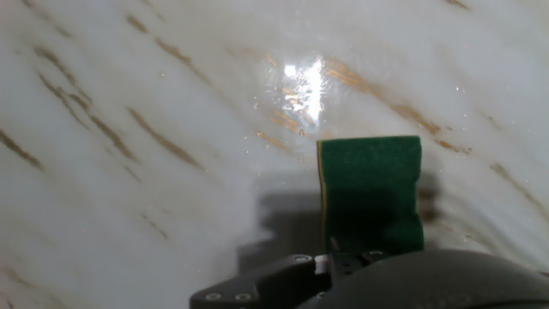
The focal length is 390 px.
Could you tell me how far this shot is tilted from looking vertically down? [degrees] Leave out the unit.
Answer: 3
